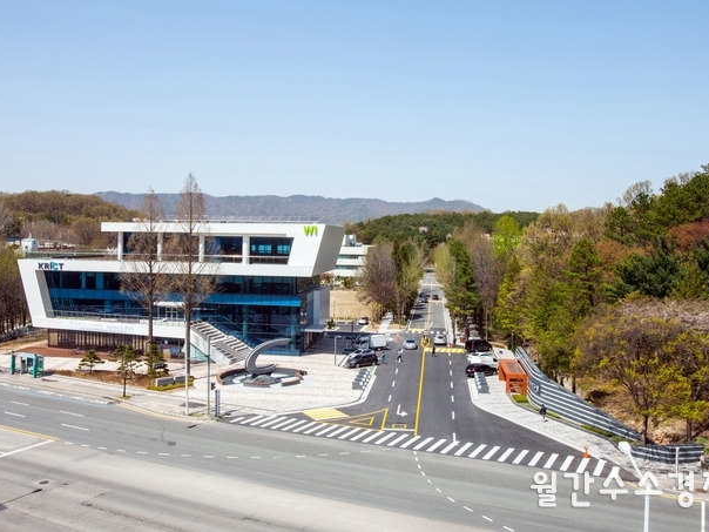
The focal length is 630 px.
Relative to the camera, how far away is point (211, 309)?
65651 mm

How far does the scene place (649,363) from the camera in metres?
32.5

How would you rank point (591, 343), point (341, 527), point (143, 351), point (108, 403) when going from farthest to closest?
point (143, 351)
point (108, 403)
point (591, 343)
point (341, 527)

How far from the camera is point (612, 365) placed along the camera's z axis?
33757 mm

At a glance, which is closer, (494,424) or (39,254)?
(494,424)

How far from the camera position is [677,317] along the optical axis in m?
34.8

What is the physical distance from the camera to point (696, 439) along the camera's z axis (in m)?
35.8

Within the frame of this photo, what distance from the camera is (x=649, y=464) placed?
3197 cm

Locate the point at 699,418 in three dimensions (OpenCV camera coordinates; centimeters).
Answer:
(1728, 765, 3167)

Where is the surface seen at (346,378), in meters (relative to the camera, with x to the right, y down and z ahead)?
(-0.67, 9.75, 54.69)

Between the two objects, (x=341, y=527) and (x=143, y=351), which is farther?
(x=143, y=351)

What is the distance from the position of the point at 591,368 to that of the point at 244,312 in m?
38.4

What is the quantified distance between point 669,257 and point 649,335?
1539cm

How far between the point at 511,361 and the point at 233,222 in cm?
3160

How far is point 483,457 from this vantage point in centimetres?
3346

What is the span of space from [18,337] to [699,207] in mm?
81065

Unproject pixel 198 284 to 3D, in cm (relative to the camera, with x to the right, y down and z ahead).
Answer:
(-1539, 186, 6253)

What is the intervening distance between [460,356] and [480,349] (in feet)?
8.98

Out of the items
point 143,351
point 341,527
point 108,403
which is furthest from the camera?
point 143,351

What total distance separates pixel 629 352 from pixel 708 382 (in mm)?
6000

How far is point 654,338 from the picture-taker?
33.7 meters

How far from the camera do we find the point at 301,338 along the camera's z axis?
65.6 m
